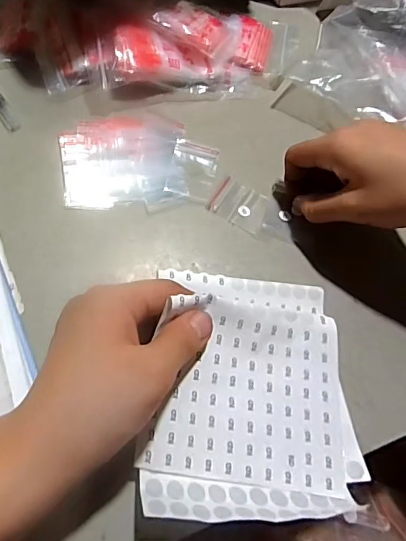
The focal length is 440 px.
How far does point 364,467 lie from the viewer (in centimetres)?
32.1

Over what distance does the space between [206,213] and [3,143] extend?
0.186 metres

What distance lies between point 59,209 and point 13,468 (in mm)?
193

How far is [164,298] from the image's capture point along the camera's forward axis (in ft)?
0.891

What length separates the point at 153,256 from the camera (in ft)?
1.124

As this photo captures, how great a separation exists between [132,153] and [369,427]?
25.6 cm

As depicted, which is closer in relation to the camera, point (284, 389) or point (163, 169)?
point (284, 389)

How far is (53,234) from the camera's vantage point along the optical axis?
0.333 metres

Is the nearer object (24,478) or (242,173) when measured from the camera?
(24,478)

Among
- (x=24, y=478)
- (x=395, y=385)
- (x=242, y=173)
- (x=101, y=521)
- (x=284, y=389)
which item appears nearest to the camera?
(x=24, y=478)

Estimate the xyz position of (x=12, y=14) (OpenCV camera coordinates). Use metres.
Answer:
(-0.193, -0.261, 0.381)

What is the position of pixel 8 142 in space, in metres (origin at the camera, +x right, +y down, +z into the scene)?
(-0.170, -0.112, 0.348)

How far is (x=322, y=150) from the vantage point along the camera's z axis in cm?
32.2

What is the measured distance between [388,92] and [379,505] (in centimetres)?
35.6

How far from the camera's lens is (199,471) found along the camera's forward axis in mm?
287

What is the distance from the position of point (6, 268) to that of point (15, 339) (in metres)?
0.054

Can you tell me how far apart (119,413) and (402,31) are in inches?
16.86

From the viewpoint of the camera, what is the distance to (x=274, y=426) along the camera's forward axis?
30.6 centimetres

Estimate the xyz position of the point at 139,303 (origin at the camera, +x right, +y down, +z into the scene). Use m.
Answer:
(-0.038, 0.017, 0.255)

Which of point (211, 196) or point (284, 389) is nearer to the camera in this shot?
point (284, 389)

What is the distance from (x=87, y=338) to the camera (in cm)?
22.9

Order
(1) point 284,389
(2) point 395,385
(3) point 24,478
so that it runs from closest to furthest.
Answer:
(3) point 24,478, (1) point 284,389, (2) point 395,385

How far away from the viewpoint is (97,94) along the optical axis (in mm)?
383
